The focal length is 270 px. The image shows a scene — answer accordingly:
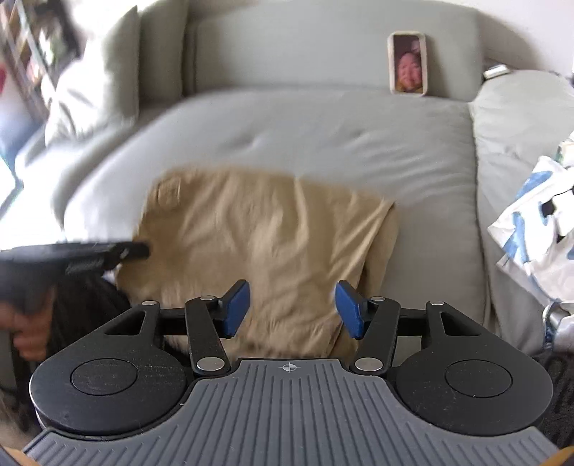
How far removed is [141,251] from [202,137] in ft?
1.014

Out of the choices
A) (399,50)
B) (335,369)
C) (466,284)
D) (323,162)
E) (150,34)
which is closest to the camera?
(335,369)

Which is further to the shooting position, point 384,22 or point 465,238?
point 384,22

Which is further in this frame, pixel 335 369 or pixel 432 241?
pixel 432 241

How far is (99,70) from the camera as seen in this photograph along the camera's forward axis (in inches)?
24.28

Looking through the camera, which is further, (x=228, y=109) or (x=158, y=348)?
(x=228, y=109)

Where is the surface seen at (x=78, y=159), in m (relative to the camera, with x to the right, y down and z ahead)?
(-0.687, -0.226, 0.625)

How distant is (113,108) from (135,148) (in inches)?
15.11

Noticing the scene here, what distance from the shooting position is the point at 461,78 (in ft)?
1.354

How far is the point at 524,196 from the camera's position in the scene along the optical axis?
7.80 inches

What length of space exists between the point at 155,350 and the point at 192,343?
11 mm

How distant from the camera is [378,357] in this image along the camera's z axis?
0.061m

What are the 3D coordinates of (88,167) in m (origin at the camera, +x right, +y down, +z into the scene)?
(-0.601, -0.182, 0.596)

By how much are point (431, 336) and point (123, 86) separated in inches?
39.58

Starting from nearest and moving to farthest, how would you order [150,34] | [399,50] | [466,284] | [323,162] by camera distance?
1. [466,284]
2. [323,162]
3. [399,50]
4. [150,34]

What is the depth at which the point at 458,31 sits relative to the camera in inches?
14.45

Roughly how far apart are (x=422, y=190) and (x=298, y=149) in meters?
0.178

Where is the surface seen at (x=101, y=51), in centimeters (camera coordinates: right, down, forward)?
(-66.3, -61.3, 58.3)

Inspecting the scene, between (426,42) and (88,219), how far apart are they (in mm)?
725

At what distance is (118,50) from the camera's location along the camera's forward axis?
605mm

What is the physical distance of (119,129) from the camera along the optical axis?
0.689 m

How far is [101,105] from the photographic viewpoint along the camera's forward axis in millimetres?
682

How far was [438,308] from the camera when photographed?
82mm
